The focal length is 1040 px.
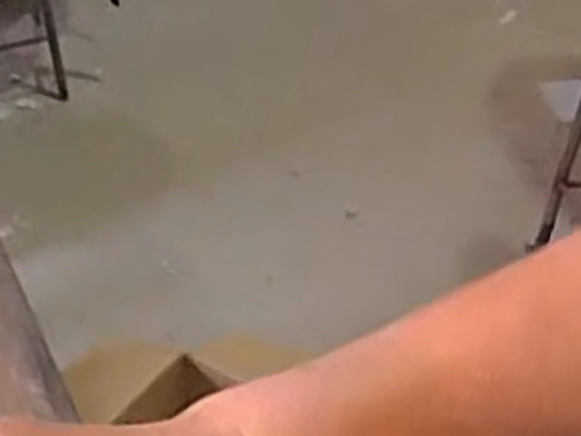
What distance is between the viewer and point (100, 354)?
3.955ft

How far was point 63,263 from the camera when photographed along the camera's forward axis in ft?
5.251

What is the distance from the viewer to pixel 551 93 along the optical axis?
6.810 ft

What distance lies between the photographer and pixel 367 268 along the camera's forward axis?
170.1cm

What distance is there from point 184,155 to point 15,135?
33.6 centimetres

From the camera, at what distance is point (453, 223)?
1.862 m

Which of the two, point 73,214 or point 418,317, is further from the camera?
point 73,214

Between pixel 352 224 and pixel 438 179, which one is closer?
pixel 352 224

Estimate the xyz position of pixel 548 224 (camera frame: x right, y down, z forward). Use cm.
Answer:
(39.1, 0.9, 161.9)

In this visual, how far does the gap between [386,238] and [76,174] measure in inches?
25.47

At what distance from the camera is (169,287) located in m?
1.614

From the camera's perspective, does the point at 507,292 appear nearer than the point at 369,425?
No

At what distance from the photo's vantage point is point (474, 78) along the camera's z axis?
6.855ft

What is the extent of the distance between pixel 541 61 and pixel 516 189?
0.357 m

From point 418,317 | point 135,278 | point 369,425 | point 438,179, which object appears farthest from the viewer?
point 438,179

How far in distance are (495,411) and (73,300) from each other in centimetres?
128.8

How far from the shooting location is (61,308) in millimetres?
1589

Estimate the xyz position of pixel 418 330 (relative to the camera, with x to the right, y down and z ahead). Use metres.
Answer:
(0.045, 0.040, 0.379)

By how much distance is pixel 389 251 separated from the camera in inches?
68.30

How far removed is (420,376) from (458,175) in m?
1.597

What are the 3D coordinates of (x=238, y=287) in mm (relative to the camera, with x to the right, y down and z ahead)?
(-83, 109, 1643)

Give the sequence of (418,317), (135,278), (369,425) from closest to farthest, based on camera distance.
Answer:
(369,425) < (418,317) < (135,278)

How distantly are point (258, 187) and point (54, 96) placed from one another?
0.565 m
